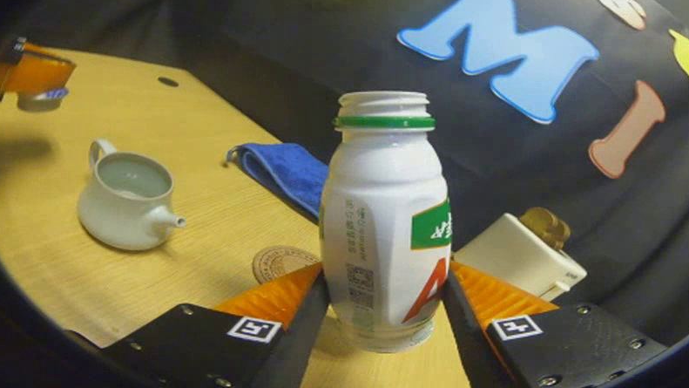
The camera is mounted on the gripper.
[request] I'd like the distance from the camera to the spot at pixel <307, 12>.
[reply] Its depth is about 518 millimetres.
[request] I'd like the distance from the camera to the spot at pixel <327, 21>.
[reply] Its depth is about 515 millimetres.
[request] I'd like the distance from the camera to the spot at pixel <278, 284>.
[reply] Its depth is about 120 millimetres.
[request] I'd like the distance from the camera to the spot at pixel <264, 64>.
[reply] Its depth is about 586 millimetres.
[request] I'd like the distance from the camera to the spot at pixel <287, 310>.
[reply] Its depth is about 98 millimetres.
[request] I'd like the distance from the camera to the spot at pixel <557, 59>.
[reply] Its depth is about 389 millimetres.
